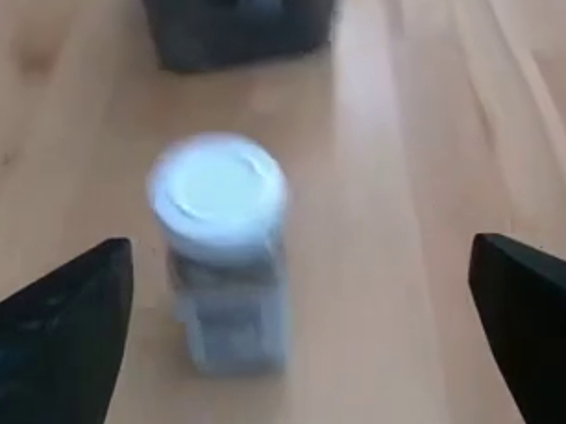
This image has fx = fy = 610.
The jar at <224, 250> has a width of 4 centimetres.
The distance from the camera to the jar at <224, 250> is 20 centimetres.
